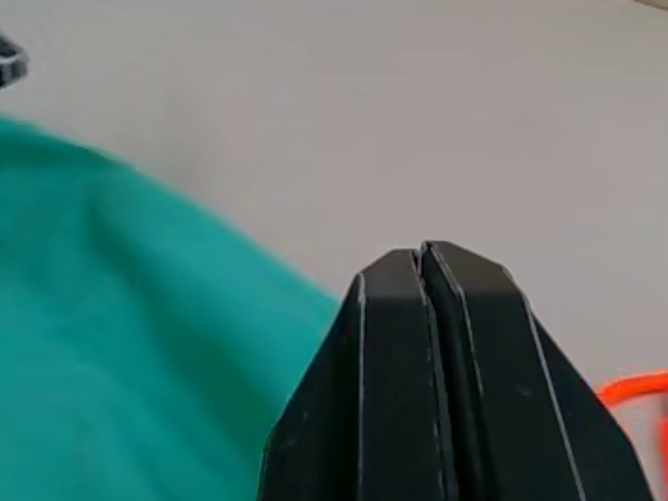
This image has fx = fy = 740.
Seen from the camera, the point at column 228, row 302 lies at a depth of 19.3 centimetres.
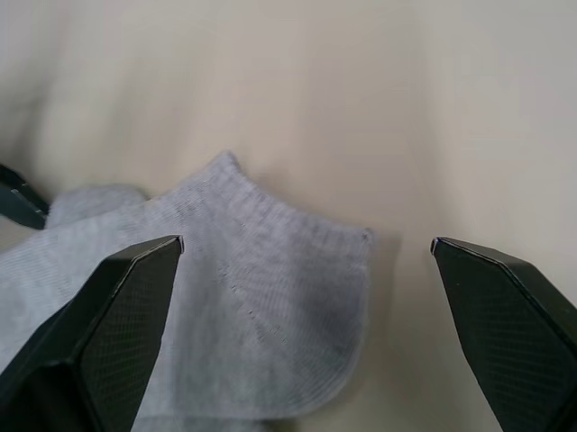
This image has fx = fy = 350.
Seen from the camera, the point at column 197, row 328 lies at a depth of 12.0 centimetres.
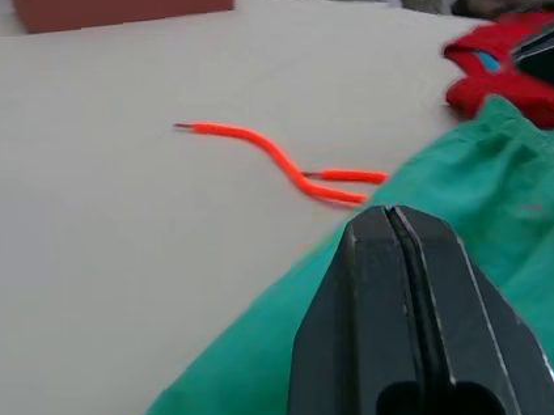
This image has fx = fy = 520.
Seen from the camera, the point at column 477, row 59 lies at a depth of 44.6 centimetres.
